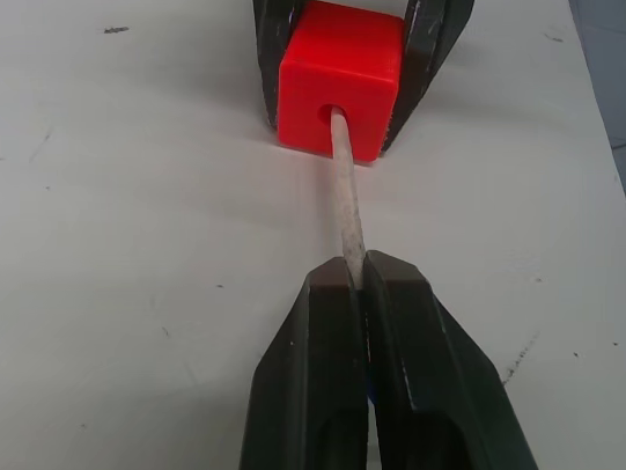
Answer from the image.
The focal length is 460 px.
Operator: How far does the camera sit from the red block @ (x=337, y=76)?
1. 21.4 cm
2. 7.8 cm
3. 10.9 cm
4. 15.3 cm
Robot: 3
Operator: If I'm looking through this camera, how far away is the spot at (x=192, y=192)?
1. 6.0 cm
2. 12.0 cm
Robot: 2
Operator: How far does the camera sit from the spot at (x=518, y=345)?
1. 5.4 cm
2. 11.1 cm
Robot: 2
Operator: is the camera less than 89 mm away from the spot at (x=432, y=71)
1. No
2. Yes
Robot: 1
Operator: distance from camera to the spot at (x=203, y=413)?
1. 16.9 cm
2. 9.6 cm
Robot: 2
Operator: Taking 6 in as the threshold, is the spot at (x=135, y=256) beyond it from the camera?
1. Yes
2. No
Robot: 2
